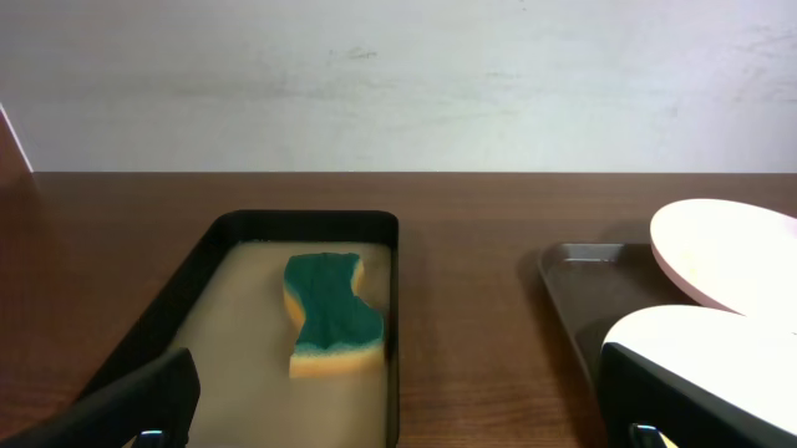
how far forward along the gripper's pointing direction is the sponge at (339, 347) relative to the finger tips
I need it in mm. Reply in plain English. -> In the gripper's forward direction, the gap from the tips to the sponge measures 142 millimetres.
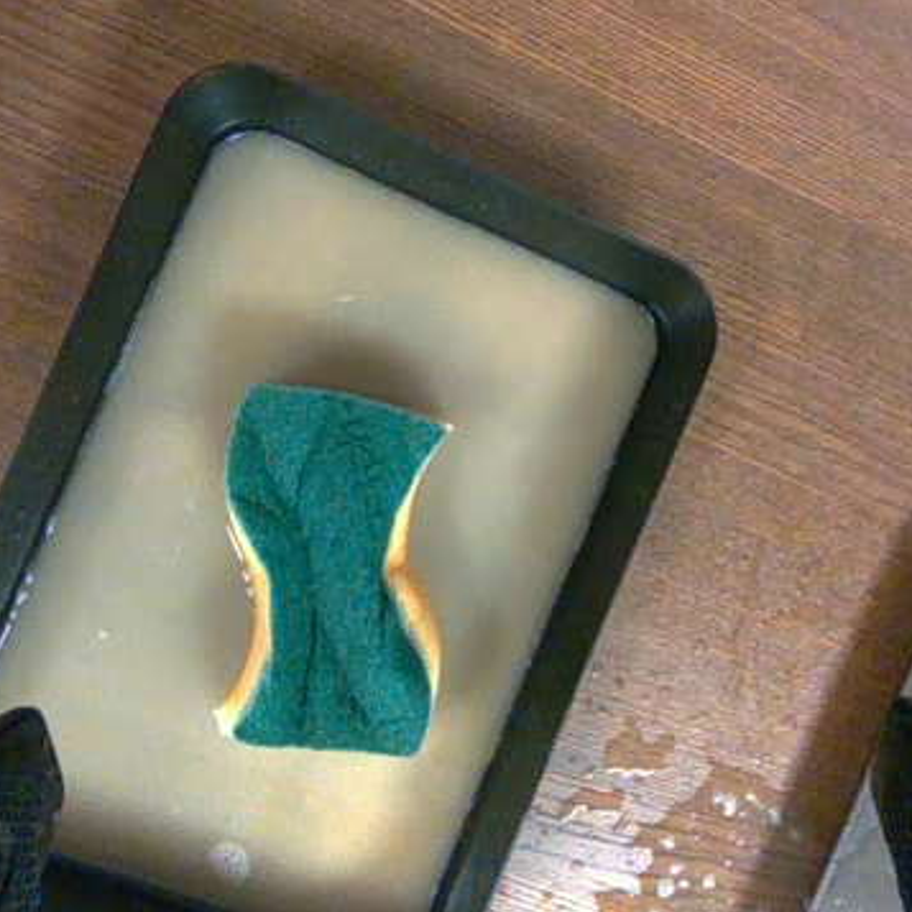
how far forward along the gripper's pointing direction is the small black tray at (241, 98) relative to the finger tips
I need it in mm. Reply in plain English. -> In the gripper's forward direction, the gap from the tips to the small black tray measures 220 millimetres.
